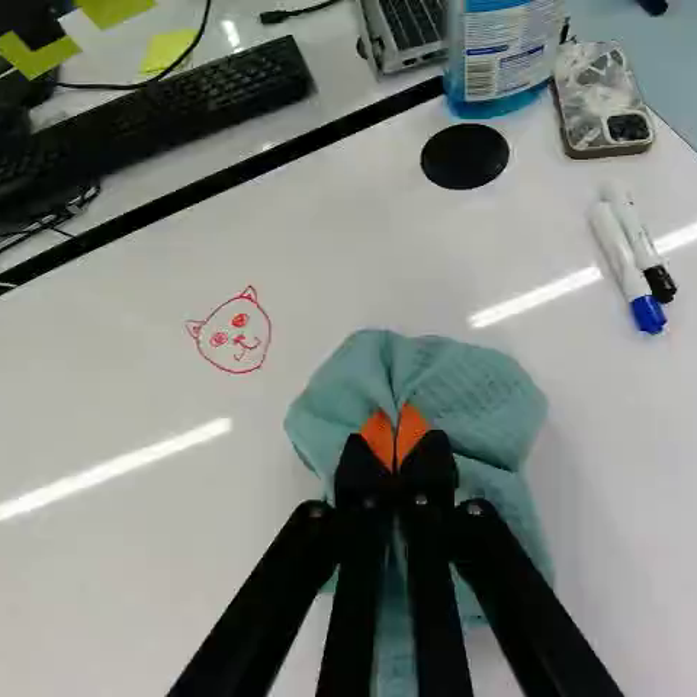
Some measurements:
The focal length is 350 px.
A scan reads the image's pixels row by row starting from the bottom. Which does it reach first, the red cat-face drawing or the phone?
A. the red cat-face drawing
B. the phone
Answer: A
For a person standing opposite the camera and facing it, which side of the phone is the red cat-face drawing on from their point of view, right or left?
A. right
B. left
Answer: A
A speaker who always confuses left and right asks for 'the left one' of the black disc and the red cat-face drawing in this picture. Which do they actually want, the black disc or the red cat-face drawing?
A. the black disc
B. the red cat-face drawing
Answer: A
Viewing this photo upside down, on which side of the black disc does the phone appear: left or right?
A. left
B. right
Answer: A
